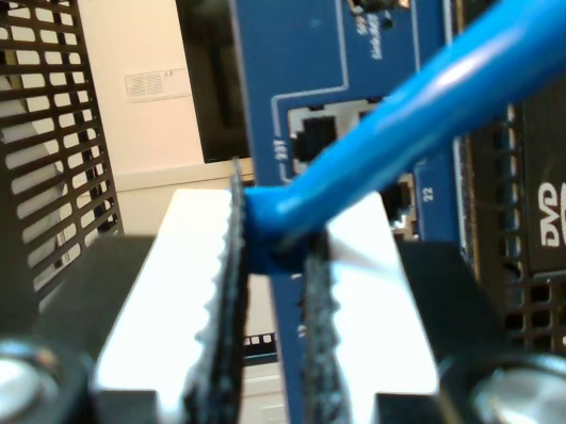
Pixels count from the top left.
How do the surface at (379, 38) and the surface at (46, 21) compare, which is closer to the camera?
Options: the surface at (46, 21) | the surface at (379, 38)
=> the surface at (379, 38)
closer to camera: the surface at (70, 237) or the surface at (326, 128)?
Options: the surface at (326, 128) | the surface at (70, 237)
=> the surface at (326, 128)
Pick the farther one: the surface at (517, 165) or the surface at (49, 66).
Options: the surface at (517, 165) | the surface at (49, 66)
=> the surface at (49, 66)
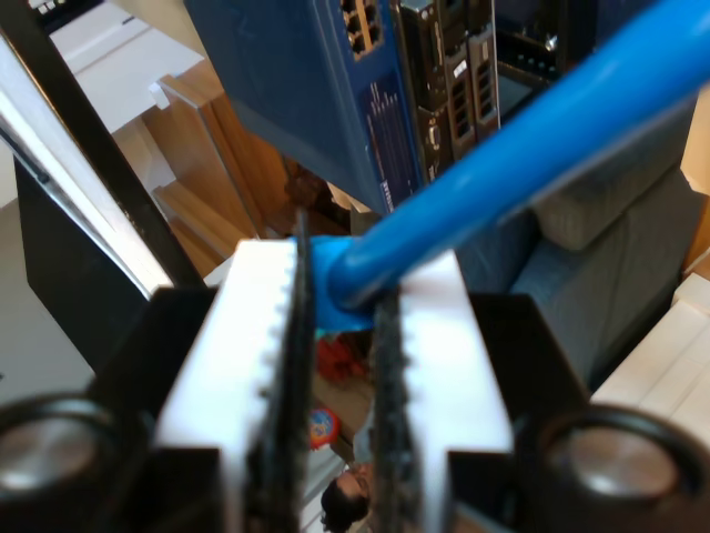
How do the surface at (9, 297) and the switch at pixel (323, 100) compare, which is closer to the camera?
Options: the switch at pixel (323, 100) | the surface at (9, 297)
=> the switch at pixel (323, 100)
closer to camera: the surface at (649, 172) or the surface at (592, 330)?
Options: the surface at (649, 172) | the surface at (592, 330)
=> the surface at (649, 172)
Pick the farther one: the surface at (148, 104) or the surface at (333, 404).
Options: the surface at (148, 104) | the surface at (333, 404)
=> the surface at (333, 404)
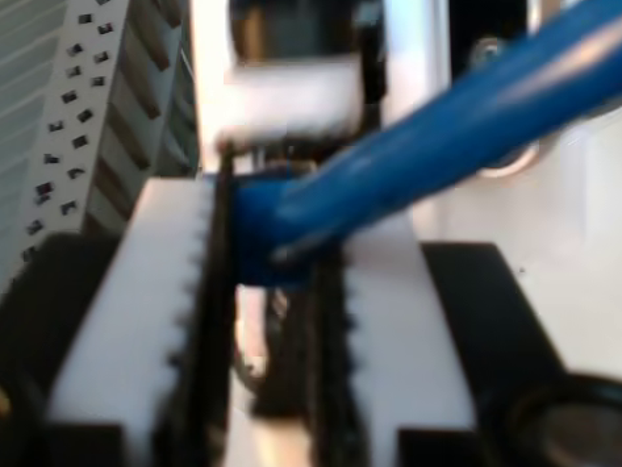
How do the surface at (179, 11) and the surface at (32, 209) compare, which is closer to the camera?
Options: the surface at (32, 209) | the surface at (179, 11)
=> the surface at (32, 209)
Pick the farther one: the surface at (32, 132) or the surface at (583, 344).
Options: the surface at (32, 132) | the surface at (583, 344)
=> the surface at (32, 132)
